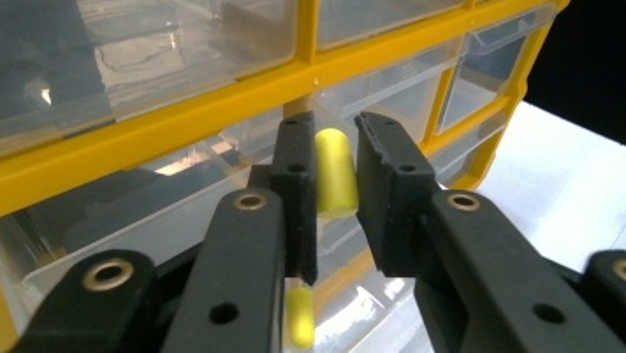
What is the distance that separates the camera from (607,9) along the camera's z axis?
28.03 inches

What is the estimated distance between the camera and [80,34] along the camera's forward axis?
4.21 inches

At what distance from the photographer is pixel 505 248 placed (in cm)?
6.7

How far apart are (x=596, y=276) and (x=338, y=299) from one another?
264 millimetres

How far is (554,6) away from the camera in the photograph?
0.289 m

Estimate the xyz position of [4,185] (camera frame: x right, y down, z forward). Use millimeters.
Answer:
(-84, 2, 102)

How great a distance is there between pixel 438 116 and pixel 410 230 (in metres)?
0.201

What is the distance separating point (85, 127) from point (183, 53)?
0.129 feet

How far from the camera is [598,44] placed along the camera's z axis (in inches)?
29.21

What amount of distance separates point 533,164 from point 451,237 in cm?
46.9

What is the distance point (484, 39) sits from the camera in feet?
0.781

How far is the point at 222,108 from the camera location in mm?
137

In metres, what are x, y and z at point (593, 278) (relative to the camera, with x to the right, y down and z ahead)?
(0.048, 0.017, 0.065)

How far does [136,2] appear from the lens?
11.3 cm

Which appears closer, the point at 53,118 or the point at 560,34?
the point at 53,118

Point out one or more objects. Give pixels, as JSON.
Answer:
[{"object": "pulled-out clear plastic drawer", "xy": [201, 223]}]

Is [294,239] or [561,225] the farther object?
[561,225]

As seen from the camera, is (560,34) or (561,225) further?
(560,34)
